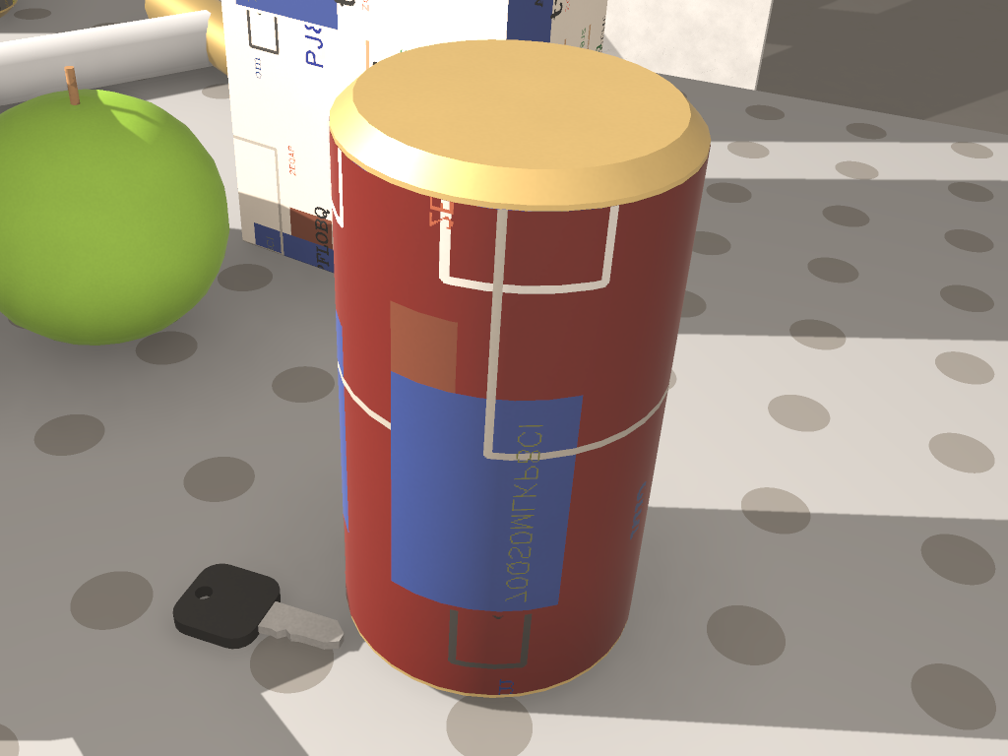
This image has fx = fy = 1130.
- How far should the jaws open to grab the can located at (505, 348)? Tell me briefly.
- It's about 6.2 cm across.
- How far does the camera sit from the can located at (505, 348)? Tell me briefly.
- Approximately 18.4 cm.
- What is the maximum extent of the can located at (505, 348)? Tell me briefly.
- I make the can located at (505, 348) about 13.2 cm.
